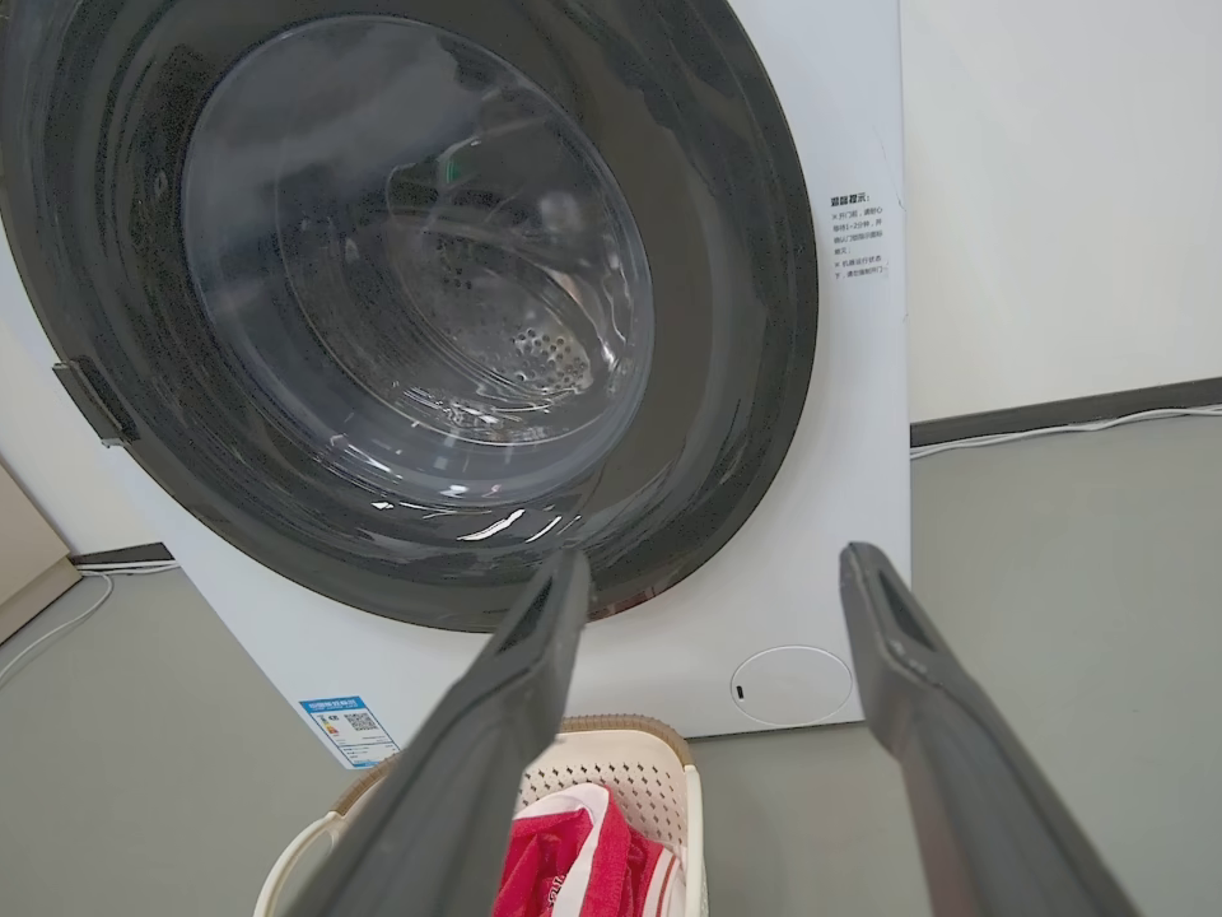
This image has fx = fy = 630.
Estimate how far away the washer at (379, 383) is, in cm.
40.4
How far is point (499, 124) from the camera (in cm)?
35.8
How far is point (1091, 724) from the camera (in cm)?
58.2
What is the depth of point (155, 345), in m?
0.405
